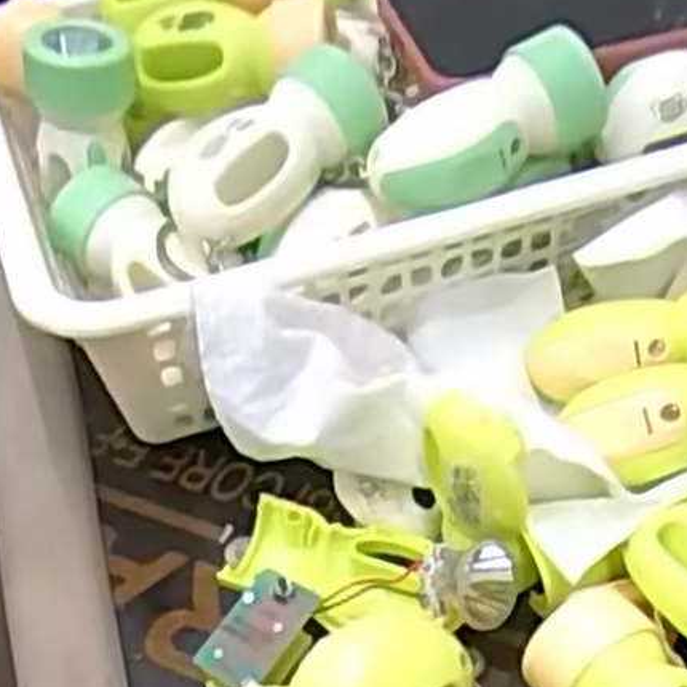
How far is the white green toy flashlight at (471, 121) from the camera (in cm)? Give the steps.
Edges: (372, 192), (601, 70)
Real span ≈ 7.5 cm
Apparent span = √((601 - 372)² + (192 - 70)²) = 259 px
Focal length ≈ 1260 px
Depth = focal length × real span / apparent span = 1260 × 7.5 / 259 = 36.5 cm
